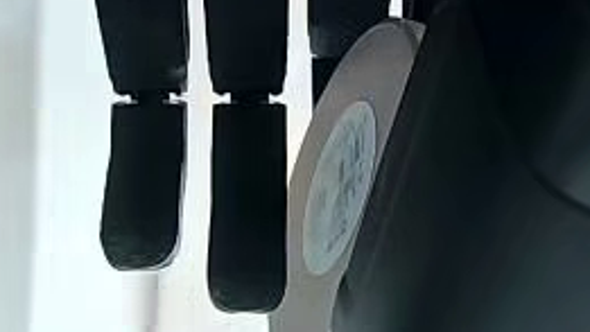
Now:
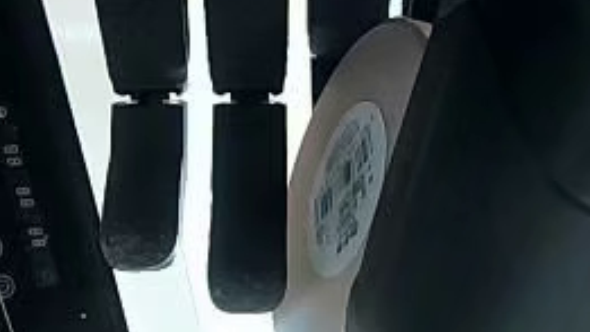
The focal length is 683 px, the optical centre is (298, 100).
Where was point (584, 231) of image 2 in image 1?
on the gripper
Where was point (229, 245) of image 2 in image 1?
on the gripper
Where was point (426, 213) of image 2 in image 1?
on the gripper
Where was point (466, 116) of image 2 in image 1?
on the gripper
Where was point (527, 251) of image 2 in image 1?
on the gripper
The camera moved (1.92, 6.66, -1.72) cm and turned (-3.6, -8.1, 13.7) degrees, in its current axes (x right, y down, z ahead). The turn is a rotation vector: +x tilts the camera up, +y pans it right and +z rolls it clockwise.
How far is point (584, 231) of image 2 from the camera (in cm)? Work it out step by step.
Match in image 1: it moves with the camera, so can't triangulate
Depth ≈ 5.9 cm
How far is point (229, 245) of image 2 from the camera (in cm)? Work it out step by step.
Match in image 1: it moves with the camera, so can't triangulate
Depth ≈ 14.1 cm
